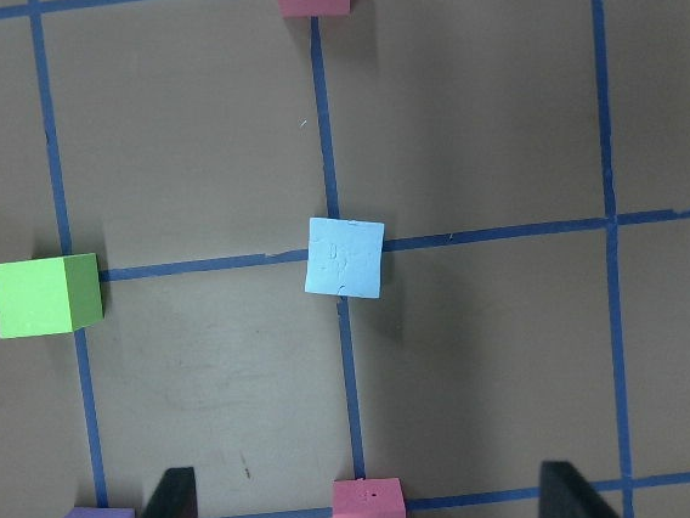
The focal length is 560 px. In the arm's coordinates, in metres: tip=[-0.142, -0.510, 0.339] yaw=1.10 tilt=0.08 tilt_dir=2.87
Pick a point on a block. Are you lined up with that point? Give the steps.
Block: pixel (47, 296)
Where the gripper would land: (344, 326)
Gap right in the image ≈ -0.236 m
Gap up in the image ≈ 0.037 m
Image right, in the arm's axes = (cos(yaw), sin(yaw)) = (cos(1.10), sin(1.10)) = (0.454, 0.891)
Image up, in the arm's axes = (-sin(yaw), cos(yaw)) = (-0.891, 0.454)
Move = gap right * image right + gap up * image up = -0.236 * (0.454, 0.891) + 0.037 * (-0.891, 0.454) = (-0.140, -0.193) m
Goal = tip + move = (-0.142, -0.510) + (-0.140, -0.193) = (-0.282, -0.703) m
Distance to move = sqrt((-0.140)^2 + (-0.193)^2) = 0.238 m
Lined up (within 0.02 m)? 0.238 >= 0.02, so no
